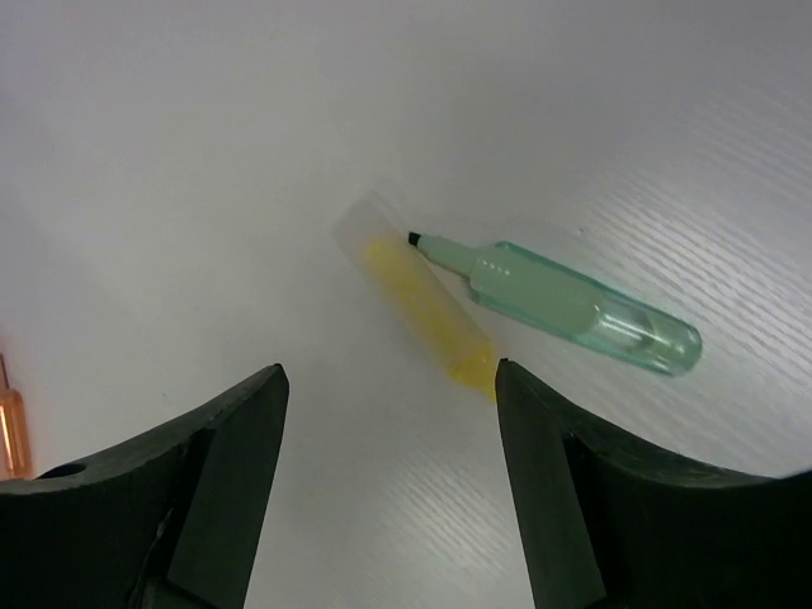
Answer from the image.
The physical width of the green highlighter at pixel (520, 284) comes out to 0.024 m.
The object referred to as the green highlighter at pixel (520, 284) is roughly 0.118 m long.
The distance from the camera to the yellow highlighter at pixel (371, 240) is 0.216 m.
